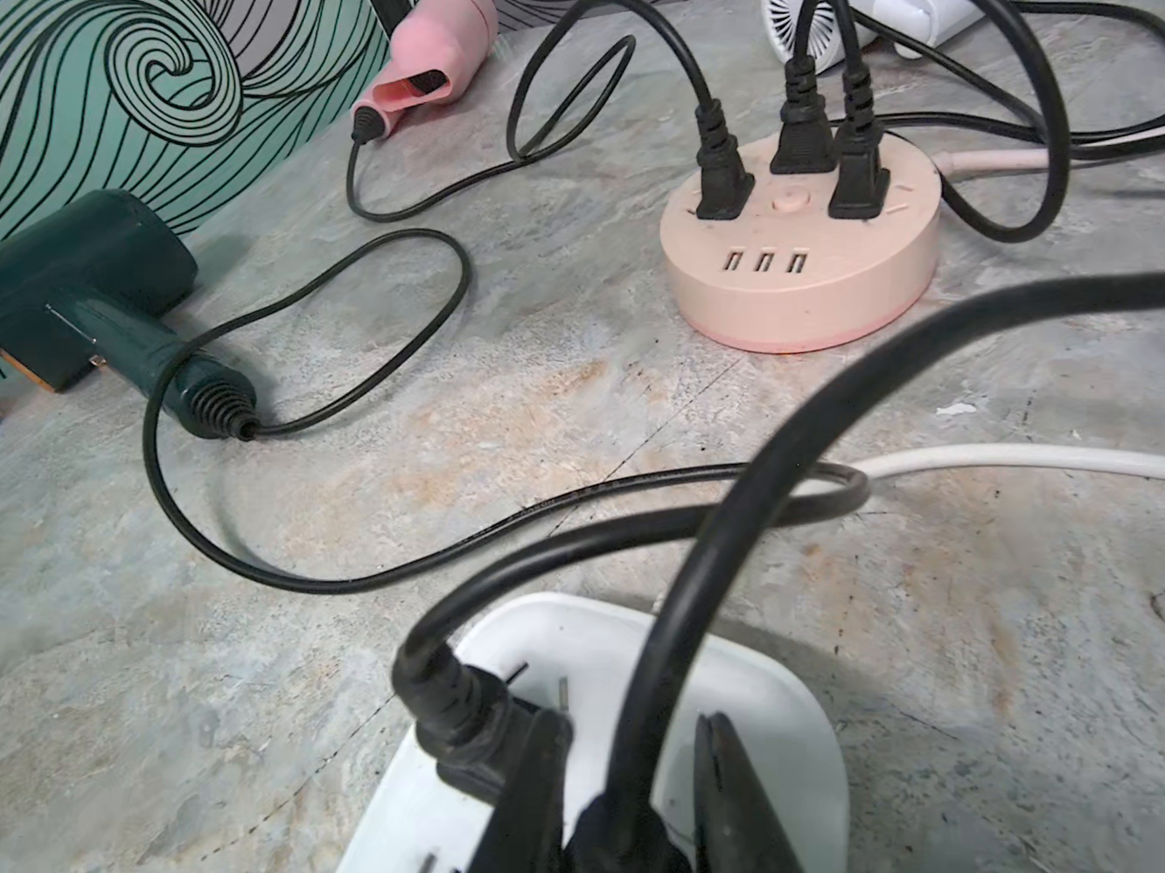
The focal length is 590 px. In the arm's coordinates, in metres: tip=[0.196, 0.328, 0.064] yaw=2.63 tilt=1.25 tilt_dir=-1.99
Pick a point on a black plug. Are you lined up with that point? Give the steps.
Black plug: pixel (611, 856)
Spot straight below the gripper: (697, 835)
Offset right in the picture ≈ 0.005 m (as if seen from straight overhead; perspective puts the point's pixel left of the landing spot)
Offset up in the picture ≈ -0.017 m
Picture right, in the arm's axes = (cos(yaw), sin(yaw)) = (cos(2.63), sin(2.63)) = (-0.872, 0.490)
Picture up, in the arm's axes = (-sin(yaw), cos(yaw)) = (-0.490, -0.872)
Move = offset right · picture right + offset up · picture up = 0.005 · (-0.872, 0.490) + (-0.017) · (-0.490, -0.872) = (0.004, 0.017) m
Goal = tip + move = (0.196, 0.328) + (0.004, 0.017) = (0.200, 0.345) m
Length of the move = √(0.004² + 0.017²) = 0.017 m
Lined up (within 0.02 m)? 0.017 < 0.02, so yes
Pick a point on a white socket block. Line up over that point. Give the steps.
White socket block: pixel (789, 694)
Spot straight below the gripper: (697, 835)
Offset right in the picture ≈ 0.027 m
Offset up in the picture ≈ 0.016 m
Picture right, in the arm's axes = (cos(yaw), sin(yaw)) = (cos(2.63), sin(2.63)) = (-0.872, 0.490)
Picture up, in the arm's axes = (-sin(yaw), cos(yaw)) = (-0.490, -0.872)
Move = offset right · picture right + offset up · picture up = 0.027 · (-0.872, 0.490) + 0.016 · (-0.490, -0.872) = (-0.031, -0.001) m
Goal = tip + move = (0.196, 0.328) + (-0.031, -0.001) = (0.165, 0.327) m
Length of the move = √((-0.031)² + (-0.001)²) = 0.031 m
Lined up before the move (within 0.02 m)? 0.031 ≥ 0.02, so no
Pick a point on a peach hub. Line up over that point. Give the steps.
Peach hub: pixel (798, 294)
Spot straight below the gripper: (697, 835)
Offset right in the picture ≈ 0.052 m
Offset up in the picture ≈ 0.140 m
Picture right, in the arm's axes = (cos(yaw), sin(yaw)) = (cos(2.63), sin(2.63)) = (-0.872, 0.490)
Picture up, in the arm's axes = (-sin(yaw), cos(yaw)) = (-0.490, -0.872)
Move = offset right · picture right + offset up · picture up = 0.052 · (-0.872, 0.490) + 0.140 · (-0.490, -0.872) = (-0.114, -0.097) m
Goal = tip + move = (0.196, 0.328) + (-0.114, -0.097) = (0.082, 0.231) m
Length of the move = √((-0.114)² + (-0.097)²) = 0.150 m
Lined up before the move (within 0.02 m)? 0.150 ≥ 0.02, so no
